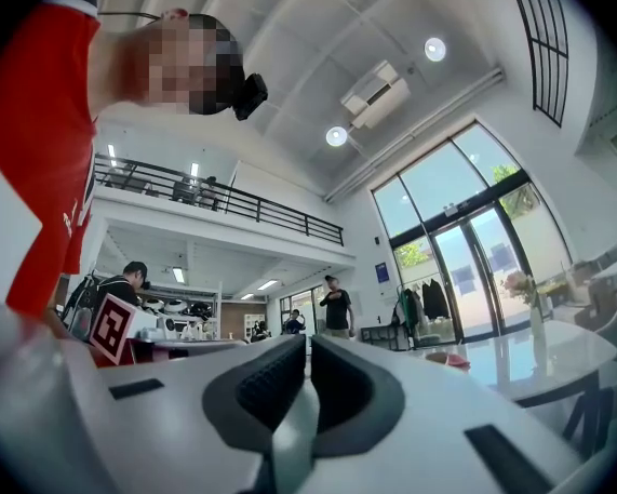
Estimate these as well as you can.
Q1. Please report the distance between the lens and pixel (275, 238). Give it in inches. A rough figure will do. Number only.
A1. 128

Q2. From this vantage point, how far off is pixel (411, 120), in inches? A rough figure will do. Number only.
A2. 133

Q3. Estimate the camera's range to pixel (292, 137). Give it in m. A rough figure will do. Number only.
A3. 4.49

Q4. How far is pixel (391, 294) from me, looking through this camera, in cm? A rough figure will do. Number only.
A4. 341

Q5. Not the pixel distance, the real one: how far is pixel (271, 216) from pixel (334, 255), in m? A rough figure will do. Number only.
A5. 1.84

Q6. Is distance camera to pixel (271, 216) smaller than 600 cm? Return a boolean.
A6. true

